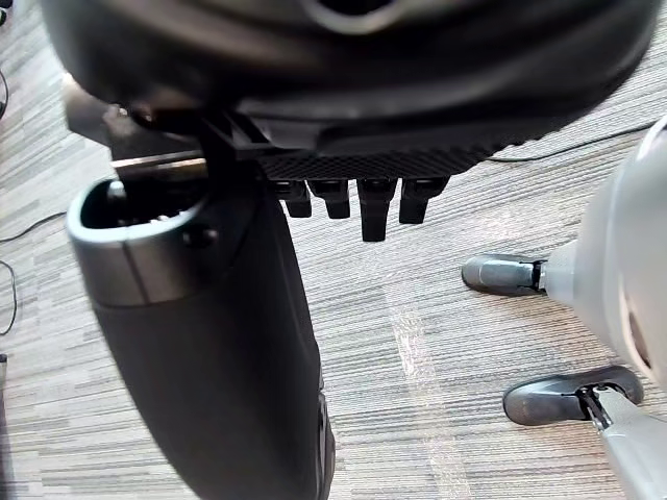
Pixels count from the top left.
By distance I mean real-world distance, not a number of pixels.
> how far point column 120, row 411 from point column 314, row 233
No need to be exact. Tell me briefly.
~674 mm
> Is point column 530, row 283 in front of point column 120, row 411, as seen from the camera? Return a boolean.
True
> Compute the depth of point column 98, row 356 in camera coordinates. No need to be exact. Tell me briefly.
Estimated at 811 mm.
> Say which is more distant from the camera: point column 314, row 233 or point column 24, row 380. Answer in a sentence.
Point column 24, row 380 is farther.
